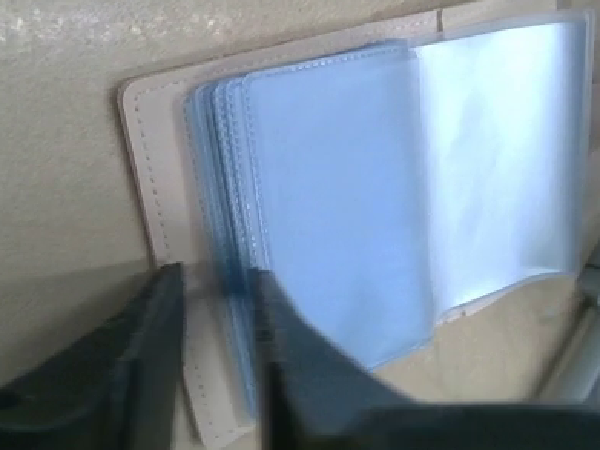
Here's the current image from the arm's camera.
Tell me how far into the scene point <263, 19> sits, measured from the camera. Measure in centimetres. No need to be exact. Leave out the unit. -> 15
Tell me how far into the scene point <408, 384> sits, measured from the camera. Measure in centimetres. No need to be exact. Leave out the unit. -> 22
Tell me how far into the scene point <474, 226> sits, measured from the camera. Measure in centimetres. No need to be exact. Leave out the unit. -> 20
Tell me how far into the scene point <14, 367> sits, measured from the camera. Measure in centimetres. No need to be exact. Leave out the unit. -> 13
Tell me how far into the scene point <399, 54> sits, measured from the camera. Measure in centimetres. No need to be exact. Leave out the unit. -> 17
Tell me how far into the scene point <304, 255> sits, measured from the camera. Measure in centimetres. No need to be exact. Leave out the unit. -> 16
